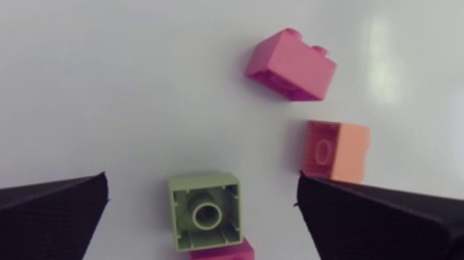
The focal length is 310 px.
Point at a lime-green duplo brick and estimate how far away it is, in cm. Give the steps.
Pixel: (204, 194)
Opposite edges: (171, 214), (239, 208)
Apparent span = √((239 − 171)² + (214 − 208)²) = 68 px
True span ≈ 3.1 cm
Distance from the camera = focal length × true span / apparent span = 310 × 3.1 / 68 = 14.1 cm
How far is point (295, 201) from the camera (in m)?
0.161
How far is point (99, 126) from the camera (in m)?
0.145
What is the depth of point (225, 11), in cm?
15.5
